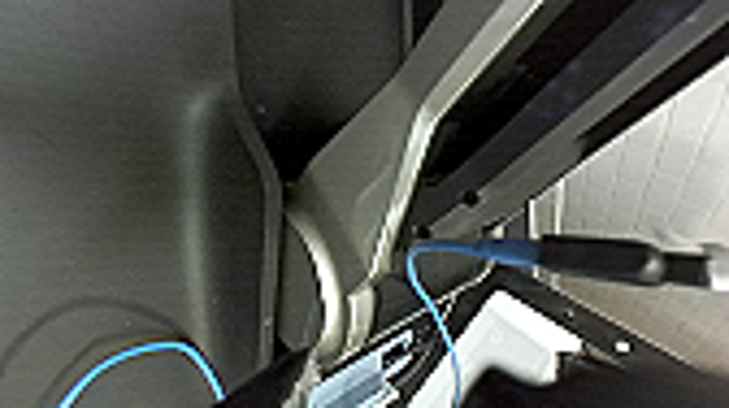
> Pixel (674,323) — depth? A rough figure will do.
1469mm
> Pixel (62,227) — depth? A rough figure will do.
195mm
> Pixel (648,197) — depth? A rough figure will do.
1119mm
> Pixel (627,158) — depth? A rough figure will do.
1076mm
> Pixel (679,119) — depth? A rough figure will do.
891mm
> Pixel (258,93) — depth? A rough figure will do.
274mm
